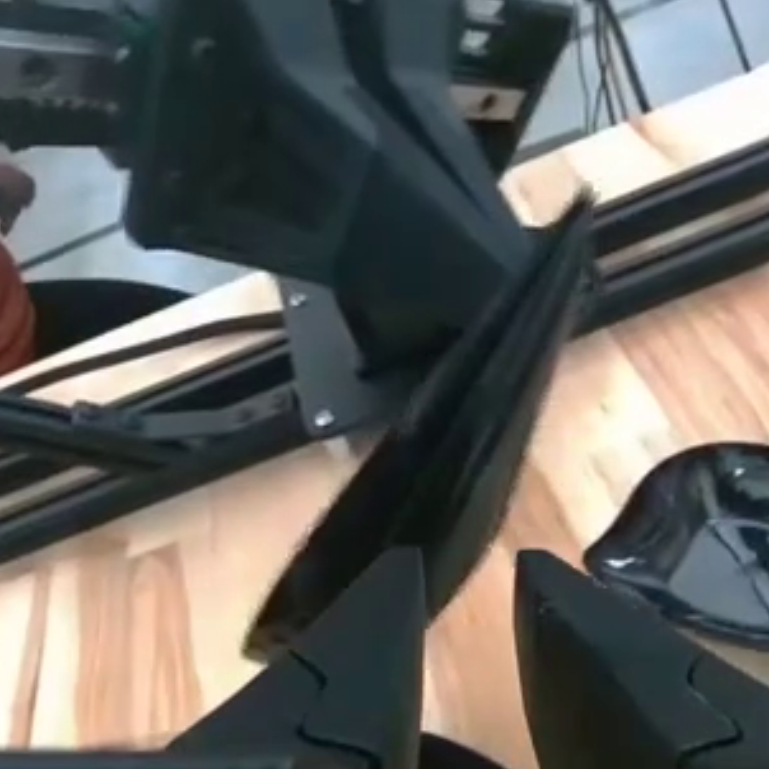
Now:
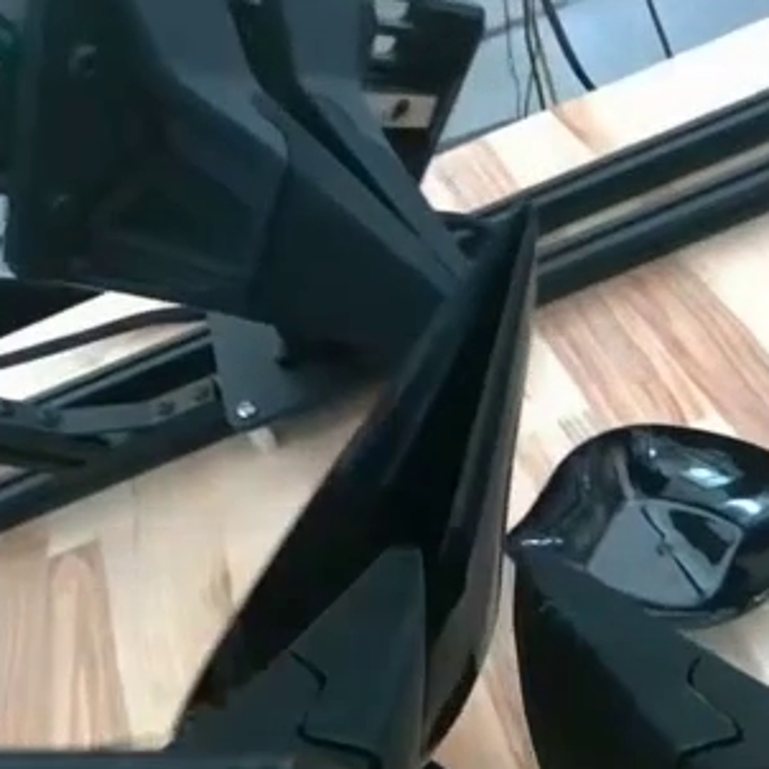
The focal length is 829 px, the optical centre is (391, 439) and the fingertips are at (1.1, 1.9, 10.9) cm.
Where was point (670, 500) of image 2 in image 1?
[757, 520]
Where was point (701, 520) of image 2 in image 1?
out of view
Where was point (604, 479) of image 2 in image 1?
[689, 499]
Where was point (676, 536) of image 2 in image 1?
[760, 556]
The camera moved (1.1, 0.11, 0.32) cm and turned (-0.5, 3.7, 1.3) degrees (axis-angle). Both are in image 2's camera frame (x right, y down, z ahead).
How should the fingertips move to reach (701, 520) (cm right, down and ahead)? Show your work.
Same point in image 1: out of view, so can't triangulate
Estimated depth ≈ 29.4 cm
Right of the camera = (x - centre x) * depth / focal length = (701 - 391) * 29.4 / 829 = 11.0 cm
Down from the camera = (y - centre y) * depth / focal length = (520 - 439) * 29.4 / 829 = 2.9 cm
From the fingertips = (right, down, depth) - fingertips = (11.0, 2.9, 29.4) - (1.1, 1.9, 10.9) = (9.9, 1.0, 18.5) cm
Between the fingers? no
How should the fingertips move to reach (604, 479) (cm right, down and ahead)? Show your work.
Same point in image 1: (689, 499)
Lens distortion: small
With the camera's turn undone = (689, 499) rotated by (0.5, -3.7, -1.3) degrees = (631, 485)
Disparity in x = 631 - 604 = 27 px
Pixels from centre = 631 - 391 = 240 px
Depth = (focal length * move right - pixels from centre * move ahead) / disparity = (829 * 1.1 - 240 * 0.32) / 27 = (911.9 - 76.8) / 27 = 835.1 / 27 = 30.9 cm
Right of the camera = (x - centre x) * depth / focal length = (604 - 391) * 30.9 / 829 = 7.9 cm
Down from the camera = (y - centre y) * depth / focal length = (479 - 439) * 30.9 / 829 = 1.5 cm
From the fingertips = (right, down, depth) - fingertips = (7.9, 1.5, 30.9) - (1.1, 1.9, 10.9) = (6.8, -0.4, 20.0) cm
Between the fingers? no
